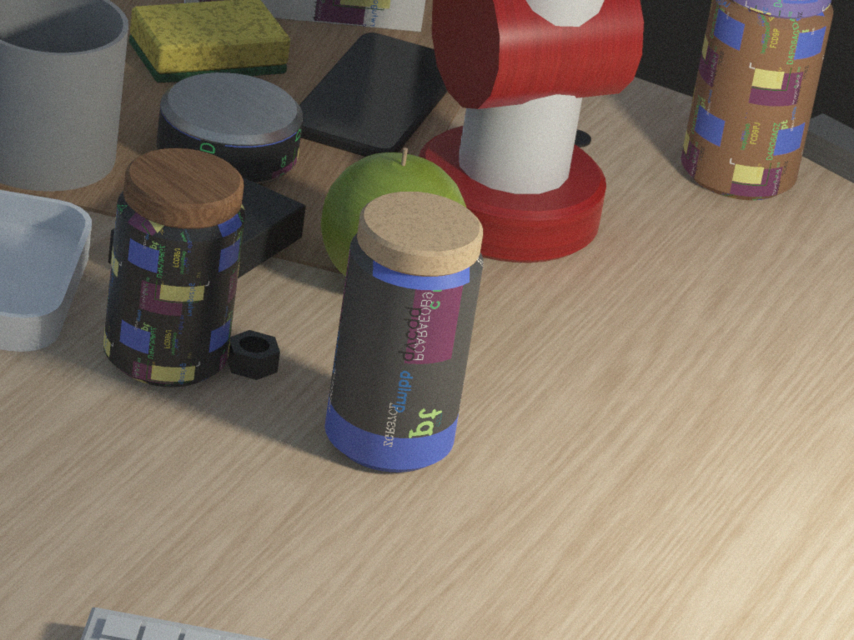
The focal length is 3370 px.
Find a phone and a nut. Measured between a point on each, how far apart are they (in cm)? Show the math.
Phone: at (374, 97), depth ~ 208.9 cm
Nut: at (253, 355), depth ~ 181.4 cm
Difference across the image ~ 16.8 cm
Depth difference = 208.9 - 181.4 = 27.5 cm
Distance = sqrt(difference across the image**2 + depth difference**2) = sqrt(16.8**2 + 27.5**2) = 32.2 cm
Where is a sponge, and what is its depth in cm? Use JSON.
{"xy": [208, 39], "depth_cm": 208.7}
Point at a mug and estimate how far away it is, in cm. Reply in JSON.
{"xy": [60, 92], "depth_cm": 192.1}
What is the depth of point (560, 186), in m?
1.974
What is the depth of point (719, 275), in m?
1.980
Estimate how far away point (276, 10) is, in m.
2.177
